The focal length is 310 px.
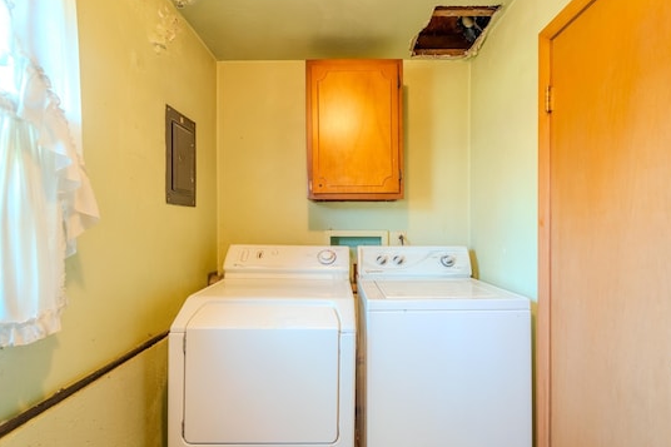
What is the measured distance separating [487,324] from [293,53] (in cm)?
191

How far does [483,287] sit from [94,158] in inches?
66.8

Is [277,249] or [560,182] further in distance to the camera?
[277,249]

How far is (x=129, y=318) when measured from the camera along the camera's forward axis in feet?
4.13

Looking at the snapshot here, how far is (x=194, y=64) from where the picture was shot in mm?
1795

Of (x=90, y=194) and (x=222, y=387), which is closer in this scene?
(x=90, y=194)

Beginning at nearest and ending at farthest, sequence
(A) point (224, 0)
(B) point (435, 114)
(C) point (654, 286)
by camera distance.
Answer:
(C) point (654, 286)
(A) point (224, 0)
(B) point (435, 114)

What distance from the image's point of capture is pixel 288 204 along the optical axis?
2.15 metres

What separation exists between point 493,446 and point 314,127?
68.4 inches

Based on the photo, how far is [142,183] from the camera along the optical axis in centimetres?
134

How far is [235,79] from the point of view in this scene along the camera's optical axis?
6.99ft

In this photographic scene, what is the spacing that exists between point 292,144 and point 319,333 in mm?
1380

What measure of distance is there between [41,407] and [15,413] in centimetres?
5

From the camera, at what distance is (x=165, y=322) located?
59.5 inches

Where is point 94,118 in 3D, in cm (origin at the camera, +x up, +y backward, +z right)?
(36, -109, -82)

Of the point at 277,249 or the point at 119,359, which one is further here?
the point at 277,249

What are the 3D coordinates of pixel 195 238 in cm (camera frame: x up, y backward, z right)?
(-8, -185, -81)

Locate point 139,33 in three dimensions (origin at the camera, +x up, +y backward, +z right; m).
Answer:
(0.79, -1.30, -0.81)

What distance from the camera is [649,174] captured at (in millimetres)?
789

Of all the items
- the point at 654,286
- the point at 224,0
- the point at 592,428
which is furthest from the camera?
the point at 224,0

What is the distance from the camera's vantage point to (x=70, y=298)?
1.00 metres

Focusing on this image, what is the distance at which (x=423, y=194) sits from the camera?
6.84 ft

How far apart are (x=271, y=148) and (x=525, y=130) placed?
4.99ft
